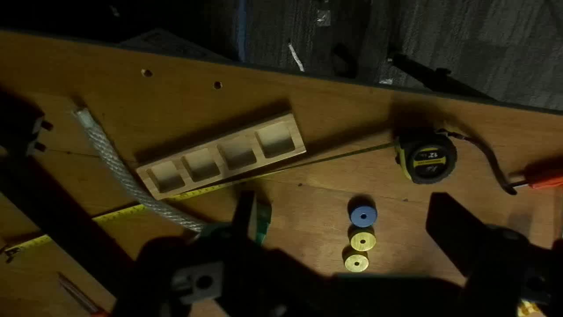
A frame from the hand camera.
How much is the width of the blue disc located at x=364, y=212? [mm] 36 mm
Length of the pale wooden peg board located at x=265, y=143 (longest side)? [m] 0.213 m
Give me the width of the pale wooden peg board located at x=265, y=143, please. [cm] 5.4 cm
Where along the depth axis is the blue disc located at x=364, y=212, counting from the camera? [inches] 17.0 in
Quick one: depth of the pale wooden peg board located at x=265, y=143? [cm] 39.8 cm
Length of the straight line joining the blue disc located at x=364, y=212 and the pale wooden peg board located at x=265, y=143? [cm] 16.3 cm
